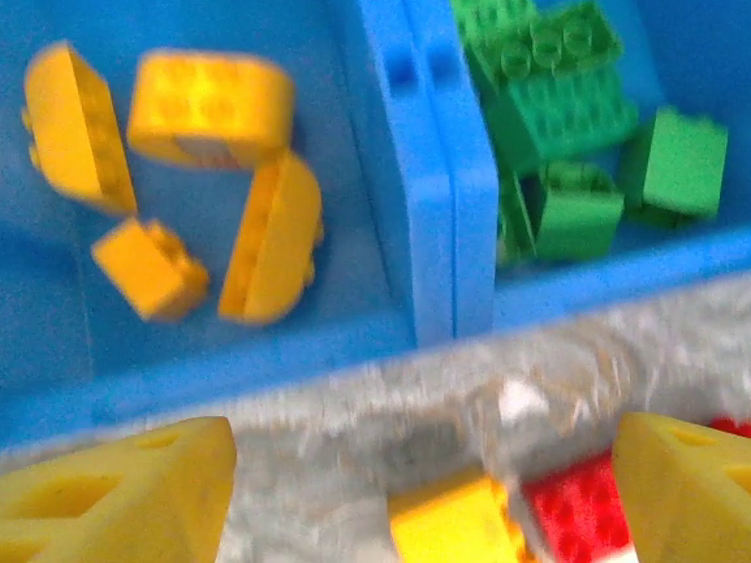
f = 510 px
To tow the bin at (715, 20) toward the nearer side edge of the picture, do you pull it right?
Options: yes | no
yes
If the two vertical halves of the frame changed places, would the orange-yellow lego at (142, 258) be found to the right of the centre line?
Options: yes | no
yes
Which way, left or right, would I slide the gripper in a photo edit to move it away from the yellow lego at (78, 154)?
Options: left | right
right
